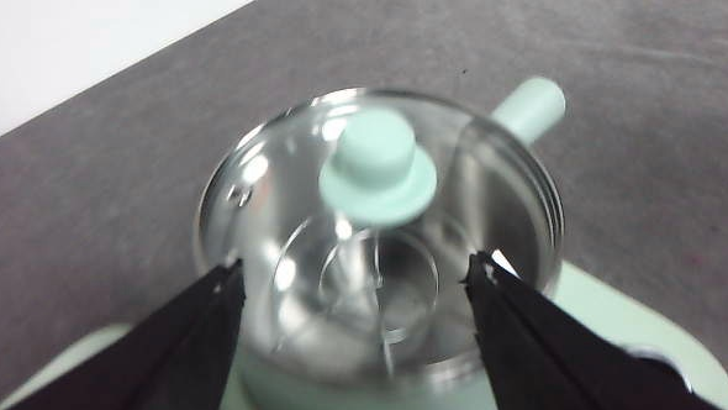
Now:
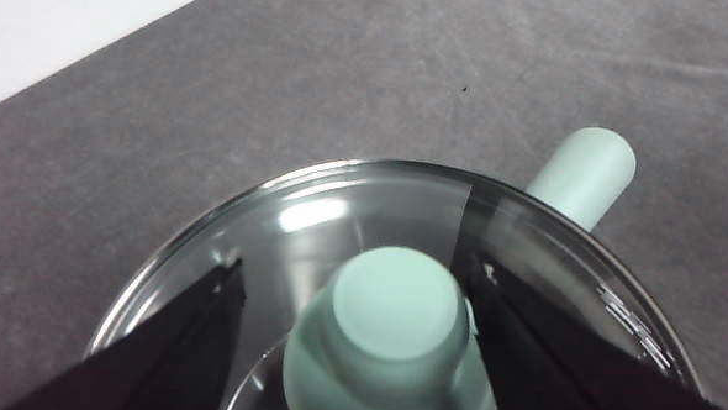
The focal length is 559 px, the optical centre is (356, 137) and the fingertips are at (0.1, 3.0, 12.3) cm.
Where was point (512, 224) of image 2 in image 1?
[467, 130]
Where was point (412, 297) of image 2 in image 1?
[388, 138]
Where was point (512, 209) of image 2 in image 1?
[466, 119]
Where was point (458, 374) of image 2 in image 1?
[412, 170]
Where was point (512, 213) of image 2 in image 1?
[466, 121]
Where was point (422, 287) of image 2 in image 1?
[393, 134]
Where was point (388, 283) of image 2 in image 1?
[376, 133]
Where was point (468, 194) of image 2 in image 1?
[440, 112]
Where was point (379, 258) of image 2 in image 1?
[367, 118]
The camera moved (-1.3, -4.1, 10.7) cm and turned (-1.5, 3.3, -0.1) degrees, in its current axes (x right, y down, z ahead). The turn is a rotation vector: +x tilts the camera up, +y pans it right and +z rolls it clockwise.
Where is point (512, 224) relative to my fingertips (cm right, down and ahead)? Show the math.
In image 1: (467, 130)
Lens distortion: small
Corrected for the turn = (467, 130) rotated by (1.5, -3.3, 0.1) degrees = (434, 116)
Shift in y = 116 - 224 = -108 px
Pixels from centre = 116 - 137 = -21 px
Depth = (focal length × move down - pixels from centre × move ahead) / shift = (559 × (-4.1) - (-21) × 10.7) / (-108) = (-2291.9 - (-224.7)) / (-108) = -2067.2 / (-108) = 19.1 cm
Right of the camera = (x - centre x) × depth / focal length = (512 - 356) × 19.1 / 559 = 5.3 cm
Down from the camera = (y - centre y) × depth / focal length = (224 - 137) × 19.1 / 559 = 3.0 cm
From the fingertips = (right, down, depth) - fingertips = (5.3, 3.0, 19.1) - (0.1, 3.0, 12.3) = (5.2, 0.0, 6.8) cm
Would the fingertips close on that exact spot? no
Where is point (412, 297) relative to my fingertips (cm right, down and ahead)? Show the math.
In image 1: (388, 138)
Lens distortion: small
Corrected for the turn = (388, 138) rotated by (1.5, -3.3, 0.1) degrees = (356, 123)
Shift in y = 123 - 297 = -174 px
Pixels from centre = 123 - 137 = -14 px
Depth = (focal length × move down - pixels from centre × move ahead) / shift = (559 × (-4.1) - (-14) × 10.7) / (-174) = (-2291.9 - (-149.8)) / (-174) = -2142.1 / (-174) = 12.3 cm
Right of the camera = (x - centre x) × depth / focal length = (412 - 356) × 12.3 / 559 = 1.2 cm
Down from the camera = (y - centre y) × depth / focal length = (297 - 137) × 12.3 / 559 = 3.5 cm
From the fingertips = (right, down, depth) - fingertips = (1.2, 3.5, 12.3) - (0.1, 3.0, 12.3) = (1.1, 0.5, 0.0) cm
Would the fingertips close on that exact spot? yes
